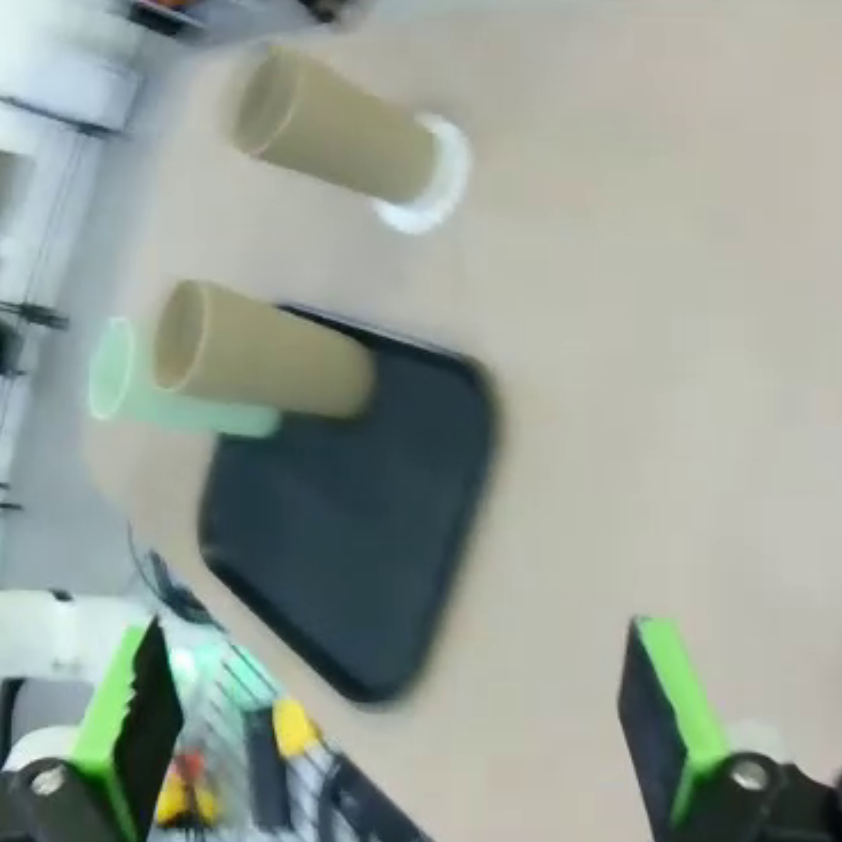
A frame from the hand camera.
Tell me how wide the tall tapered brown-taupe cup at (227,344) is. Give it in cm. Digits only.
6.9

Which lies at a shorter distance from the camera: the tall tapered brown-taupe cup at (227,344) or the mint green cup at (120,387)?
tall tapered brown-taupe cup

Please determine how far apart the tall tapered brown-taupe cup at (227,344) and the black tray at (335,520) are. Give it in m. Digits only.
0.180

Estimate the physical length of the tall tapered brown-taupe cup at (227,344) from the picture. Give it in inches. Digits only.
6.6

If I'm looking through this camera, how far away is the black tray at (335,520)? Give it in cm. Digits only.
65.7

